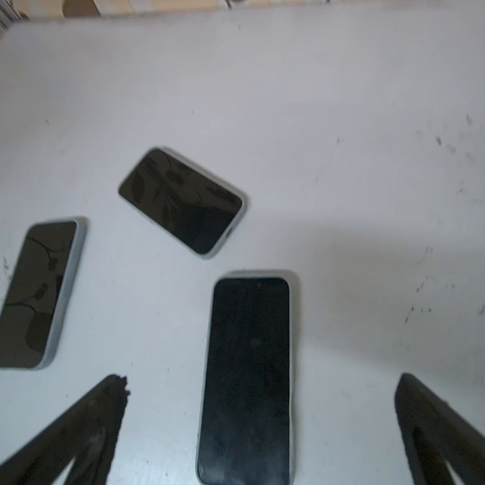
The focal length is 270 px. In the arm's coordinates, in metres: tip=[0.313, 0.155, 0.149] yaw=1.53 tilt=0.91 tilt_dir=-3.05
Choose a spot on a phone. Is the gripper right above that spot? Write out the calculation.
Phone: pixel (24, 342)
Where the gripper would land: (287, 379)
Error right in the image ≈ -0.259 m
Error up in the image ≈ 0.032 m
Image right, in the arm's axes = (cos(yaw), sin(yaw)) = (cos(1.53), sin(1.53)) = (0.041, 0.999)
Image up, in the arm's axes = (-sin(yaw), cos(yaw)) = (-0.999, 0.041)
Move = error right * image right + error up * image up = -0.259 * (0.041, 0.999) + 0.032 * (-0.999, 0.041) = (-0.043, -0.257) m
Target = tip + move = (0.313, 0.155) + (-0.043, -0.257) = (0.270, -0.102) m
Distance to move = sqrt((-0.043)^2 + (-0.257)^2) = 0.261 m
Lined up (within 0.02 m)? 0.261 >= 0.02, so no
